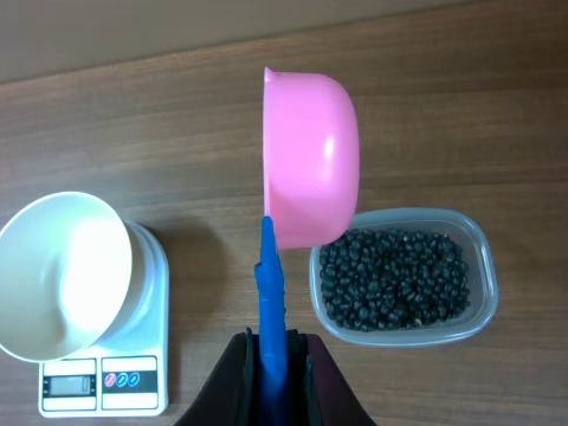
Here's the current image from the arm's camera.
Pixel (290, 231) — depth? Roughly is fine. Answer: Relative to the camera, pixel (290, 231) sits at a depth of 14 cm.
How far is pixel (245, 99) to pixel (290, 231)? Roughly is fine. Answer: A string stretched from pixel (245, 99) to pixel (290, 231) would measure 41 cm.
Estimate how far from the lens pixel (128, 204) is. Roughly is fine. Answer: The distance between the lens and pixel (128, 204) is 50 cm.
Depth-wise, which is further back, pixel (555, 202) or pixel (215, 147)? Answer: Between pixel (555, 202) and pixel (215, 147), the greater distance from the camera belongs to pixel (215, 147).
